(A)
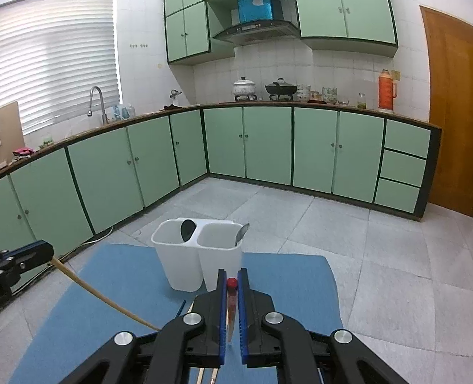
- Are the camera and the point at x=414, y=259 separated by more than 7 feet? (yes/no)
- no
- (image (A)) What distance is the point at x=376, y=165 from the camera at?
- ~4.7 feet
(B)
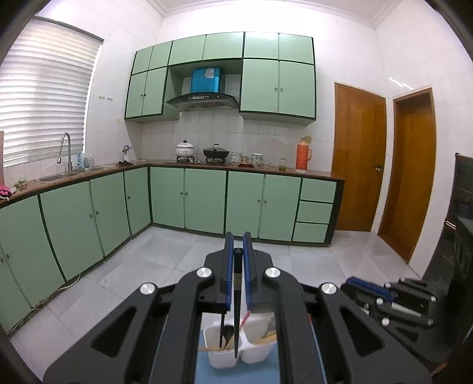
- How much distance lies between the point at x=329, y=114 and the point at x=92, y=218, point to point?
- ~9.0 feet
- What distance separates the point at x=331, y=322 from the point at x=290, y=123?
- ~7.5 feet
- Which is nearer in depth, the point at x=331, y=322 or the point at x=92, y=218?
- the point at x=331, y=322
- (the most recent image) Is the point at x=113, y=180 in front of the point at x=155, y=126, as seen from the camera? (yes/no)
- yes
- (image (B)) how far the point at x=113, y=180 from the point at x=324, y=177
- ~6.5 feet
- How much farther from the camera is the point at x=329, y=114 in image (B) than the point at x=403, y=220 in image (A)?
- 1.7 feet
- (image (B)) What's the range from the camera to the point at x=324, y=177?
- ~5.3 feet
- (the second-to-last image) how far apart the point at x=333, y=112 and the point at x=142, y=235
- ~5.4 feet
